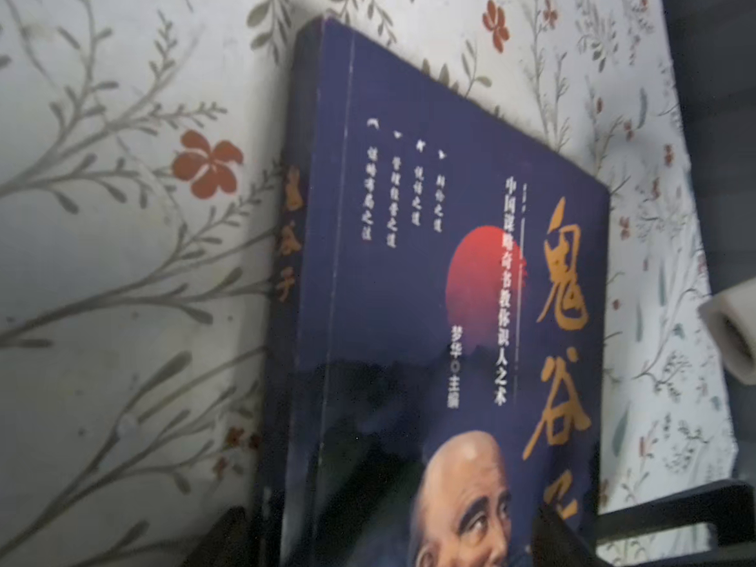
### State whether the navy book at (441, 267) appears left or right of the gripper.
Right, no doubt.

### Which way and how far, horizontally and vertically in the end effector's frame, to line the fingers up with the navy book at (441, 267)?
The gripper should go 1.4 cm to the right and 3.9 cm up.

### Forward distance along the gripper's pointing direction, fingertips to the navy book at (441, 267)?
4.3 cm or so.

